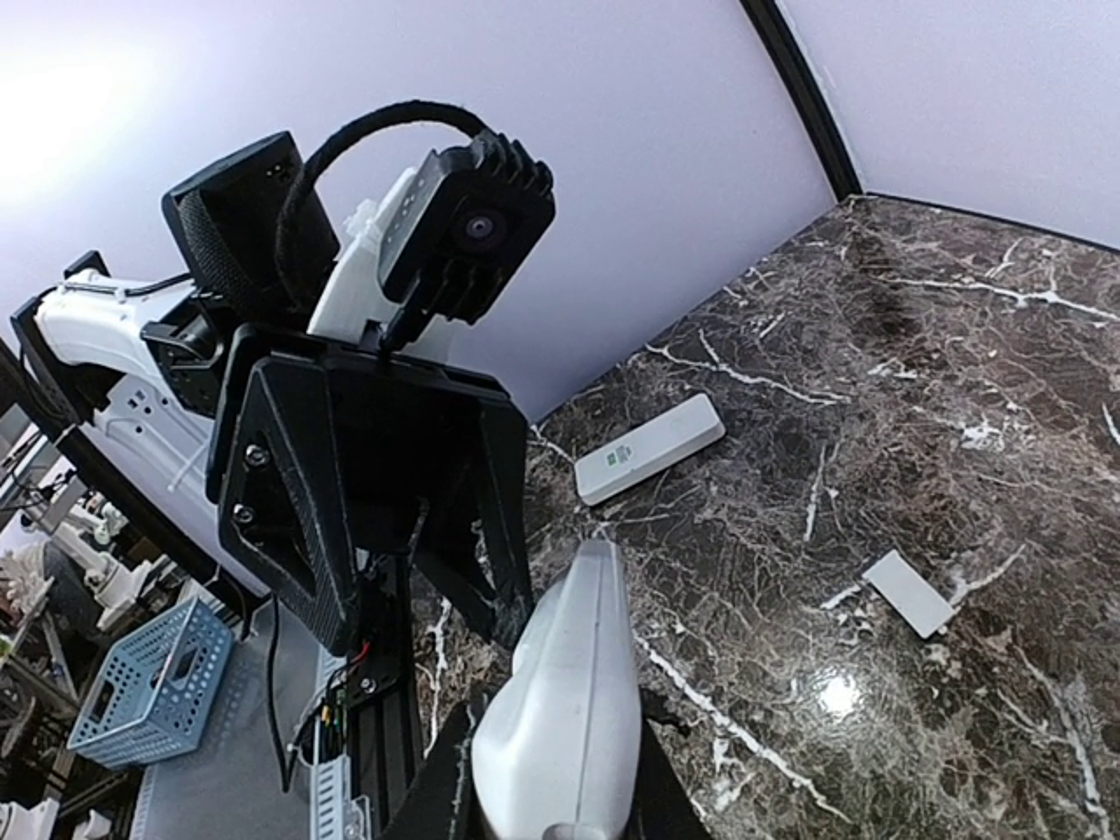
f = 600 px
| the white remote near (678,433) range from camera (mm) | 503 |
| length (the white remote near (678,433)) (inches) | 5.3 |
